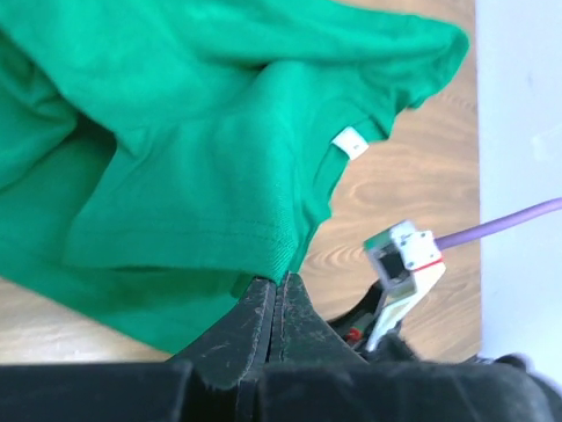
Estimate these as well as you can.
Checking the spot at pixel (253, 100) against the spot at pixel (384, 253), the farther from the camera turns out to be the spot at pixel (253, 100).
The spot at pixel (80, 81) has a depth from the camera of 26.3 cm.
The distance from the camera to the spot at pixel (236, 312) is 10.4 cm.
Depth-wise, of the spot at pixel (21, 303) and the spot at pixel (497, 75), the nearer is the spot at pixel (21, 303).
The spot at pixel (61, 68) is at a depth of 25.6 cm.
